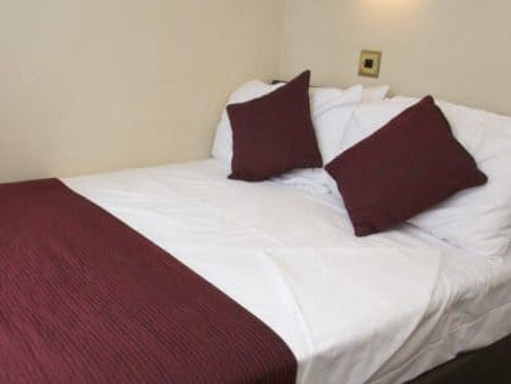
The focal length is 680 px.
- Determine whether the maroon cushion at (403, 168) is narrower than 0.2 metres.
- no
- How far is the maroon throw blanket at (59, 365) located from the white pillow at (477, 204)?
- Just about 1.36 metres.
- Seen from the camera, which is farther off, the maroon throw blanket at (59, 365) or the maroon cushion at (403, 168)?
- The maroon cushion is more distant.
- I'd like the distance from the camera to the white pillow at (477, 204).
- Roughly 2.08 metres from the viewpoint.
